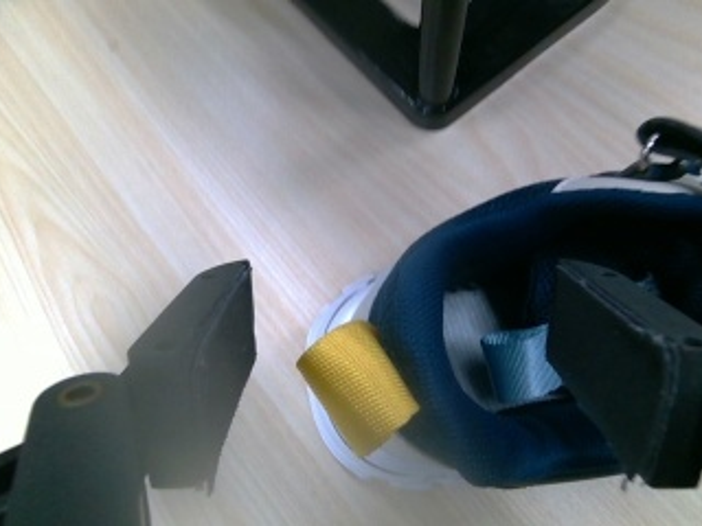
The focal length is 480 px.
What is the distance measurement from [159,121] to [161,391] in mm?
199

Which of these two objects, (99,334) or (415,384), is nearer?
(415,384)

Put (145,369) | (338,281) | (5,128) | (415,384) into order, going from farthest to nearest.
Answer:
(5,128) → (338,281) → (415,384) → (145,369)

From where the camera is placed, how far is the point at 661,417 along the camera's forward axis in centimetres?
6.8

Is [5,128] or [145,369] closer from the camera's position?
[145,369]

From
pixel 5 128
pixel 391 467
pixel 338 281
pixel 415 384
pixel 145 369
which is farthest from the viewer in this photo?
pixel 5 128

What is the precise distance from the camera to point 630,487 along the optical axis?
0.169 m

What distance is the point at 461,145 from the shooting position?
21.3 cm

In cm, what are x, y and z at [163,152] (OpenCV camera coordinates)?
(-9.0, -5.3, 22.9)

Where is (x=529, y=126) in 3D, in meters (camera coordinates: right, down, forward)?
(0.080, -0.062, 0.212)

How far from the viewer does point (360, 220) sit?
0.683 feet

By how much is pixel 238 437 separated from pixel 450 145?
15.3cm

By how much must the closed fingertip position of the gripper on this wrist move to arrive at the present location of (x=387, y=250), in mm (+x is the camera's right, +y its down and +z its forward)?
(5, -13, 91)

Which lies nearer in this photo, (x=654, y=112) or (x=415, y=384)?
(x=415, y=384)

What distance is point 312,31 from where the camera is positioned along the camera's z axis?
238mm

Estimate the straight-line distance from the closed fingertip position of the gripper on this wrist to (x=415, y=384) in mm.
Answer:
22

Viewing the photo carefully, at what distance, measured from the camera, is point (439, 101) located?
0.667 feet

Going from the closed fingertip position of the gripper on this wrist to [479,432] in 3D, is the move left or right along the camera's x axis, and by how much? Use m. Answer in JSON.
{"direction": "right", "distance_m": 0.021}

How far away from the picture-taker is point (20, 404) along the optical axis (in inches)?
7.99

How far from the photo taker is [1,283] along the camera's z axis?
219mm

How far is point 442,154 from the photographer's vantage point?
213 millimetres

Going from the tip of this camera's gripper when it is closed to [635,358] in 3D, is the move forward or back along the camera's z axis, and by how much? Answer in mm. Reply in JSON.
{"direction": "back", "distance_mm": 39}

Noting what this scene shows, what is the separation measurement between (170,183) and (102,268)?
1.94 inches

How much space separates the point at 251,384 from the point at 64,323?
0.090m

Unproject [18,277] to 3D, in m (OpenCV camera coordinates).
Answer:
(-0.153, 0.007, 0.219)

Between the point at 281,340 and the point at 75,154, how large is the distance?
5.56 inches

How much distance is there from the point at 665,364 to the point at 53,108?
280 mm
